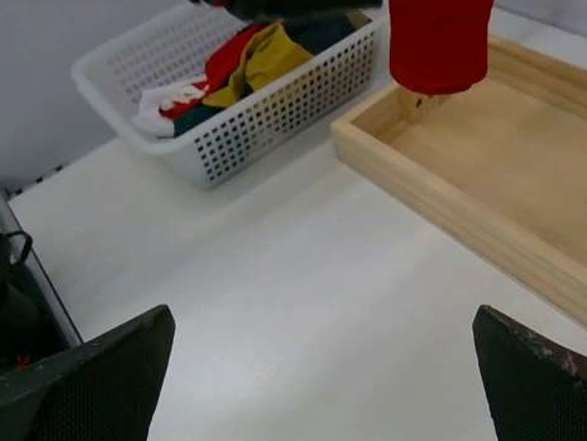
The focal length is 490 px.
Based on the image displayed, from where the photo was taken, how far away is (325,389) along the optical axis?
1.307 feet

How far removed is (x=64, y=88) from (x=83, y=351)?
0.699 meters

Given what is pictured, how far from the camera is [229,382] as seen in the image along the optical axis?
423mm

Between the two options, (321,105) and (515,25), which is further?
(515,25)

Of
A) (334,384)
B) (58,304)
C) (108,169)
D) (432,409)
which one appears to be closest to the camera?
(432,409)

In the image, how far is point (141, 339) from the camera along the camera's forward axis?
4.96 inches

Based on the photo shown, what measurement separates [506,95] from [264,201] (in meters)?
0.318

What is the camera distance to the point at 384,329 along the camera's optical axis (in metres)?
0.421

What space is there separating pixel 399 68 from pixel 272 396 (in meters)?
0.279

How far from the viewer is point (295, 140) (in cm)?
61.8

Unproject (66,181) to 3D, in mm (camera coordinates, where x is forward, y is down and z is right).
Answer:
(667, -50, -296)

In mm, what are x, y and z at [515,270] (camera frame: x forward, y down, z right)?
(414, 44, 195)

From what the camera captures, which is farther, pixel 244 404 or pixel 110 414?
pixel 244 404

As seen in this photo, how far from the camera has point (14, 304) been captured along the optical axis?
18.07 inches

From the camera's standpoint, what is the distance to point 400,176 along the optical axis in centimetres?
48.3

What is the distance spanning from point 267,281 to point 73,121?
444 mm

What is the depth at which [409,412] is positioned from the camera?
0.369 m

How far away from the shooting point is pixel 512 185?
489 millimetres

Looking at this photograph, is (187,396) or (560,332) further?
(187,396)

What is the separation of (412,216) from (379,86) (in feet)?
0.761

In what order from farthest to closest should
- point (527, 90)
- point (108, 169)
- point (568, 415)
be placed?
point (108, 169)
point (527, 90)
point (568, 415)

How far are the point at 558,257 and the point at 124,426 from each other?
1.179 ft

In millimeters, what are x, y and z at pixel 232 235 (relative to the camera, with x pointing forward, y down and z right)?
(536, 17, -64)
